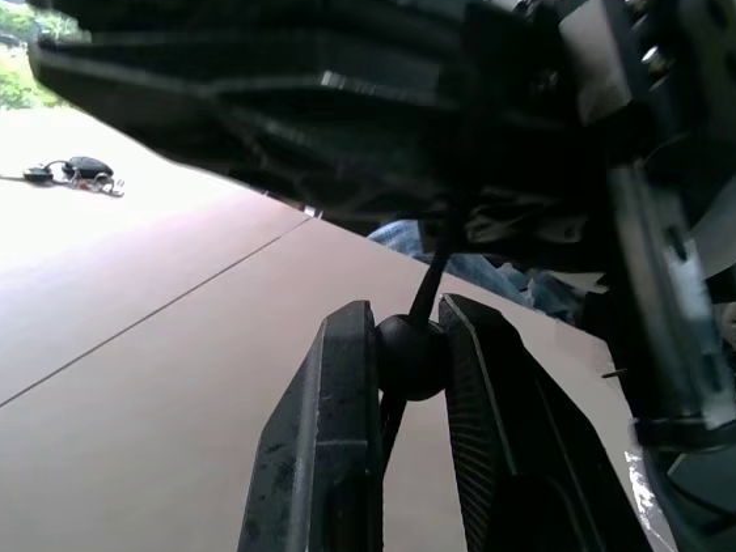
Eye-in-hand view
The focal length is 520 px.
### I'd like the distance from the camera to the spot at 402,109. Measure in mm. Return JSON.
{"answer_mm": 71}

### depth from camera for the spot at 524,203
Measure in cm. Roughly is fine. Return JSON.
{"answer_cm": 9}

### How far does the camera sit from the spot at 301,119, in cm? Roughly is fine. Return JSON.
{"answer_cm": 7}

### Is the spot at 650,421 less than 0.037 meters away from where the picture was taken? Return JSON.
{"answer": false}

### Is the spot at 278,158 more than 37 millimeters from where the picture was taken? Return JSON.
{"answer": true}

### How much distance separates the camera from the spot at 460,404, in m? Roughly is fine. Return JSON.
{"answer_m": 0.08}

